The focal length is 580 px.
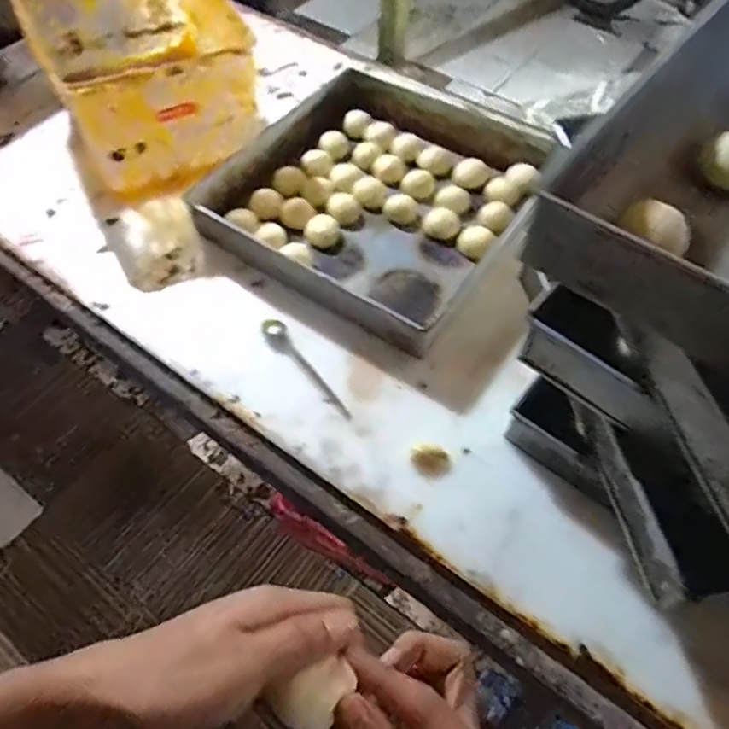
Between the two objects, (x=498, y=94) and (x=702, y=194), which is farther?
(x=498, y=94)

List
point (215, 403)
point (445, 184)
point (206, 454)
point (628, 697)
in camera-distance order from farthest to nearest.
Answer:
point (206, 454), point (445, 184), point (215, 403), point (628, 697)

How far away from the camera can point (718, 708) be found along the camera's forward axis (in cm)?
54.5

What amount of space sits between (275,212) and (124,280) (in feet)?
0.786

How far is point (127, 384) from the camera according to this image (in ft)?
4.496

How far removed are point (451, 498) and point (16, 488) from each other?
4.912 feet

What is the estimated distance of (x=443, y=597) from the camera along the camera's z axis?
23.71 inches

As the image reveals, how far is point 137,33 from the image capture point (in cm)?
101.8

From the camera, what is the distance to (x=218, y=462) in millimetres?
1284

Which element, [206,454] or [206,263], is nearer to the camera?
[206,263]

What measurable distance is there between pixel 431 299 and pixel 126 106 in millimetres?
492

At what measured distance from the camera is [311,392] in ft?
2.367

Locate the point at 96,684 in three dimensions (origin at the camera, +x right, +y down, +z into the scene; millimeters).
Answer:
(-132, 158, 286)

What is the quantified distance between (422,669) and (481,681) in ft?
2.536

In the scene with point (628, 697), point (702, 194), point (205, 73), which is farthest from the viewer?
point (205, 73)

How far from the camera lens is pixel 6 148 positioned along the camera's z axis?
3.186 ft

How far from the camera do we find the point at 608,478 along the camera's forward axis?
0.554m

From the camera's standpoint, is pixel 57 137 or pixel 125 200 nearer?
pixel 125 200

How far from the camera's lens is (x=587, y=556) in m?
0.625

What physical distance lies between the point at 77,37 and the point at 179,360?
0.650 metres

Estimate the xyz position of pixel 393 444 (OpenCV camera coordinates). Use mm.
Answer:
(34, 93, 671)

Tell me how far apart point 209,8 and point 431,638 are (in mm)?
1061

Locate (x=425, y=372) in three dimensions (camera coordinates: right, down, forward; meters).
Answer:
(0.076, 0.010, 0.723)
